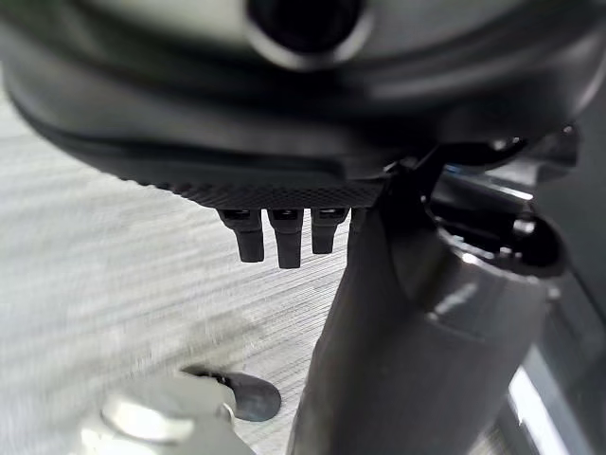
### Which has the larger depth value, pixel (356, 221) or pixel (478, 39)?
pixel (356, 221)

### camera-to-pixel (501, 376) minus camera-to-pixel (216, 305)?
-51.6 cm

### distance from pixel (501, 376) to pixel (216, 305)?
58.0 cm

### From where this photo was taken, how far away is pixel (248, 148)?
6.0 cm

